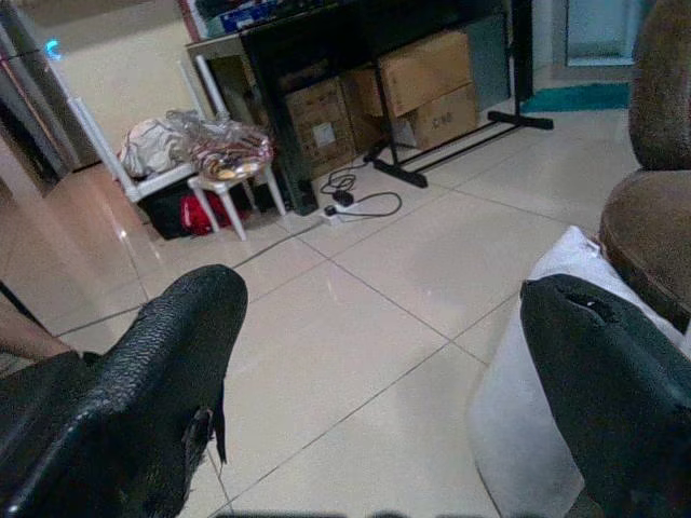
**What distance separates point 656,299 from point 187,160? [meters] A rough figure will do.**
1.58m.

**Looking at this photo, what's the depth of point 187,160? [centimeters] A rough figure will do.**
167cm.

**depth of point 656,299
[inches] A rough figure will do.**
20in.

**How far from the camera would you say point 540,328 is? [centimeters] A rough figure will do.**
9cm.

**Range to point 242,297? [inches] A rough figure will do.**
4in.

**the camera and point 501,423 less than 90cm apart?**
Yep.

